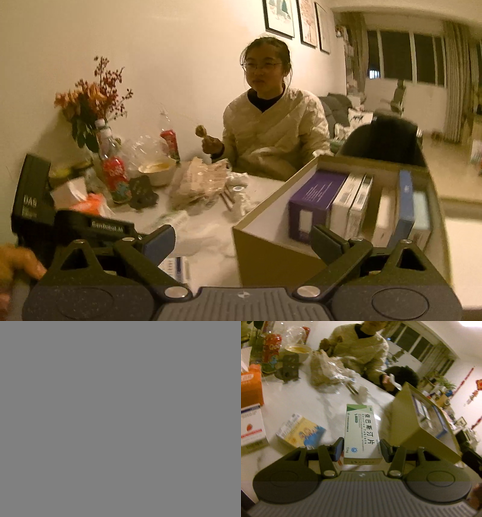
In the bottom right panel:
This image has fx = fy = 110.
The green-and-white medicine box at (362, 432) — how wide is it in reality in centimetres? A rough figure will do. Around 5 cm across.
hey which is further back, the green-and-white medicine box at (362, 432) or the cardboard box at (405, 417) Farther: the cardboard box
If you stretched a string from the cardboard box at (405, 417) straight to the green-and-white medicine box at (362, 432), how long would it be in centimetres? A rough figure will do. I'd say 17 cm.
